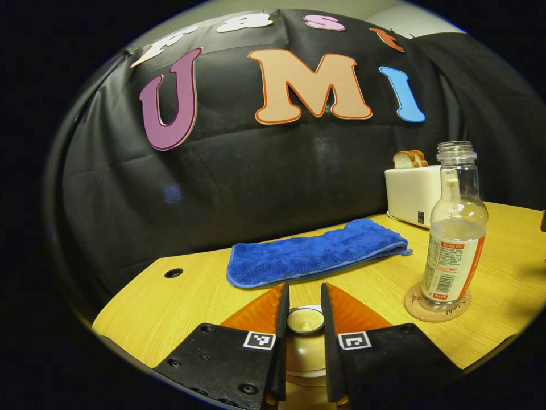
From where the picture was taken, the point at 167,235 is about 486 mm away.
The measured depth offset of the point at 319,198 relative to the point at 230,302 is 231 mm.
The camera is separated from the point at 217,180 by 450 mm.
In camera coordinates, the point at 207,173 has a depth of 443 mm.
